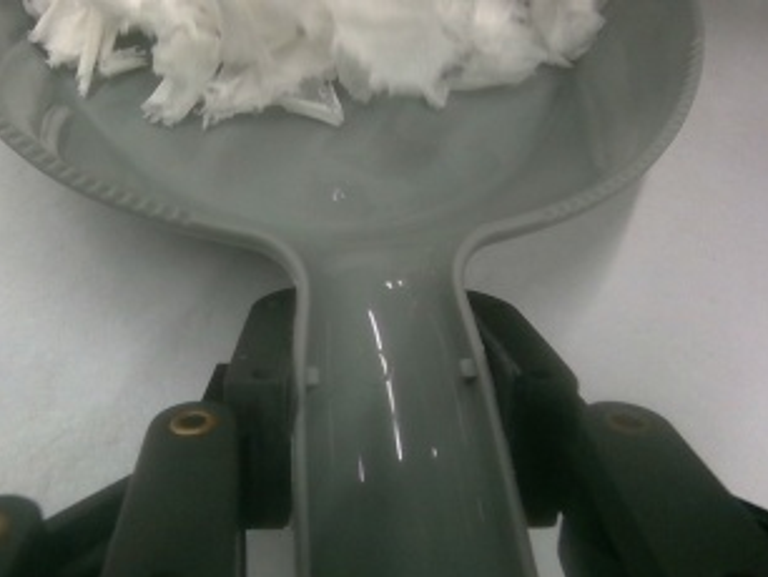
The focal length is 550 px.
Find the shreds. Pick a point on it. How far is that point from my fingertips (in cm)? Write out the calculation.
Where the fingertips would meet: pixel (373, 337), depth ~ 11.4 cm
Shreds: pixel (322, 41), depth ~ 17.5 cm
Forward = object depth - fingertip depth = 17.5 - 11.4 = 6.1 cm
Right of the fingertips ~ -1.1 cm
Down from the fingertips ~ -9.1 cm
Distance = sqrt(forward**2 + right**2 + down**2) = sqrt(6.1**2 + (-1.1)**2 + (-9.1)**2) = 11.0 cm
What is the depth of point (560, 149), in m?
0.169
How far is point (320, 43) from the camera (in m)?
0.175
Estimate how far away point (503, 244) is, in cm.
16.7
